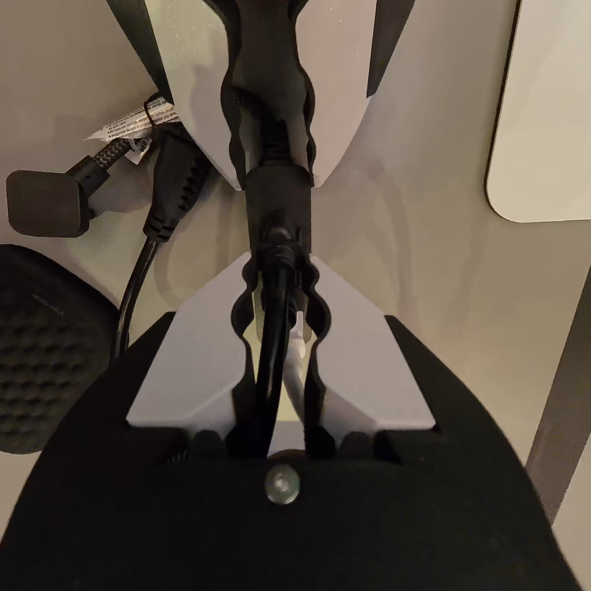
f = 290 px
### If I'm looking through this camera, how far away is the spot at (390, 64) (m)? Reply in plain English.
The estimated depth of the spot at (390, 64) from the camera is 0.162 m.

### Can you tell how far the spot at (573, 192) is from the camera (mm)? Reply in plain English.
The spot at (573, 192) appears at a camera distance of 190 mm.

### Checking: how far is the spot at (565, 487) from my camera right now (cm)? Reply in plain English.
The distance from the camera to the spot at (565, 487) is 30.5 cm.

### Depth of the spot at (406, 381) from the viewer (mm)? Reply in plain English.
The spot at (406, 381) is at a depth of 75 mm.

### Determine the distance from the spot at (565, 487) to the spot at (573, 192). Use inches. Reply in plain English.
Taking depth into account, the spot at (565, 487) and the spot at (573, 192) are 11.4 in apart.

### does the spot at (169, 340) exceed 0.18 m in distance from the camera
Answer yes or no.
no

